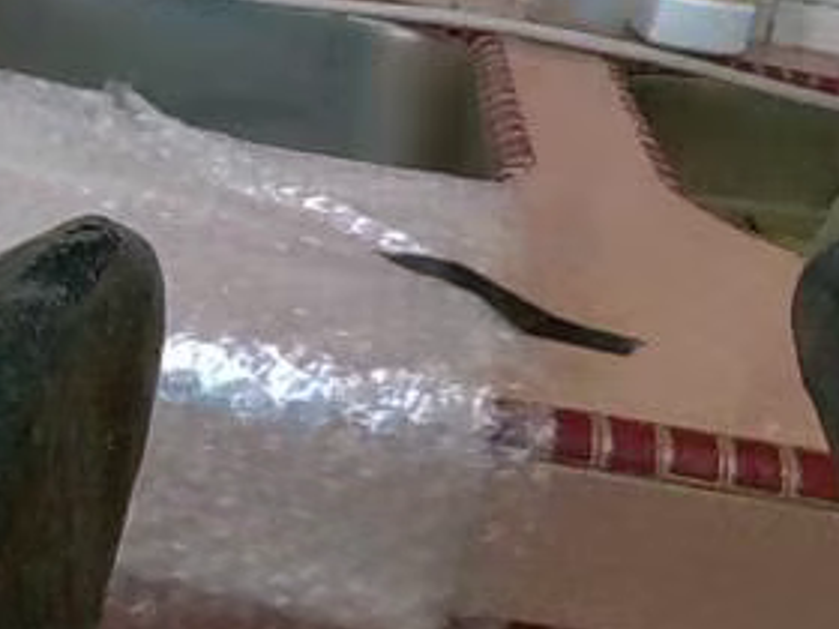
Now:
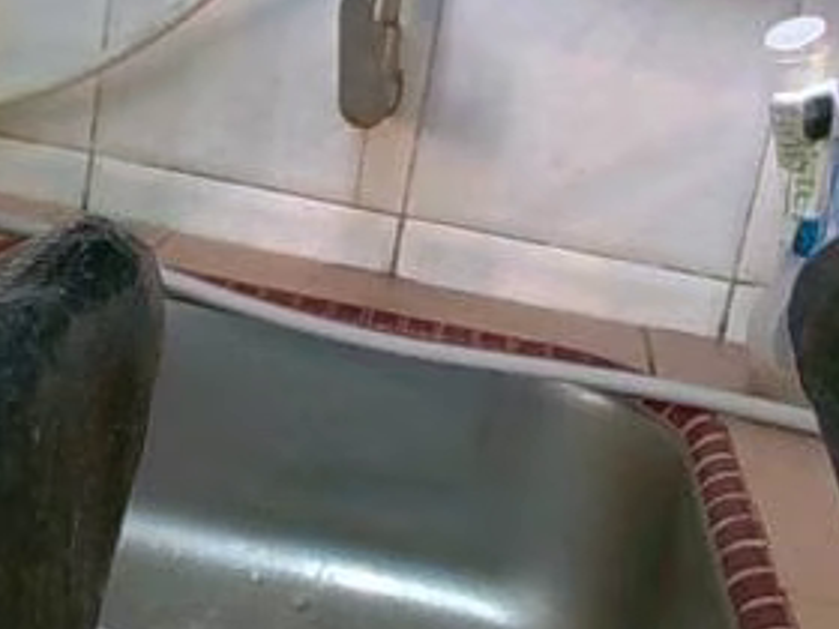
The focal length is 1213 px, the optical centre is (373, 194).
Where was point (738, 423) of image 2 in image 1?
[513, 40]
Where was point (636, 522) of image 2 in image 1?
[438, 115]
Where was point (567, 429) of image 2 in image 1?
[387, 60]
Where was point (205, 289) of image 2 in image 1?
out of view
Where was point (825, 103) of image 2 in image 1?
out of view
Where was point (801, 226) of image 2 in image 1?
out of view
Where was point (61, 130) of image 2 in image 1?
out of view
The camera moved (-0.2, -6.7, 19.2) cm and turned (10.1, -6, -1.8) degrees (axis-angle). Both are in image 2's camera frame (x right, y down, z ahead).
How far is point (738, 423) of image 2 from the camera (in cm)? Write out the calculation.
Same point in image 1: (513, 40)
Lens distortion: small
Without the rotation = (513, 40) rotated by (-10.1, 6, 1.8) degrees = (644, 261)
Parallax in y = 261 - 423 = -162 px
Pixels from centre = 261 - 194 = 67 px
Depth = (focal length * move down - pixels from centre * move ahead) / parallax = (1213 * (-6.7) - 67 * 19.2) / (-162) = (-8127.1 - 1286.4) / (-162) = -9413.5 / (-162) = 58.1 cm
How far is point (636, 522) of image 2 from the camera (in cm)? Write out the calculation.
Same point in image 1: (438, 115)
Lens distortion: small
Without the rotation = (438, 115) rotated by (-10.1, 6, 1.8) degrees = (567, 334)
Parallax in y = 334 - 522 = -188 px
Pixels from centre = 334 - 194 = 140 px
Depth = (focal length * move down - pixels from centre * move ahead) / parallax = (1213 * (-6.7) - 140 * 19.2) / (-188) = (-8127.1 - 2688) / (-188) = -10815.1 / (-188) = 57.5 cm
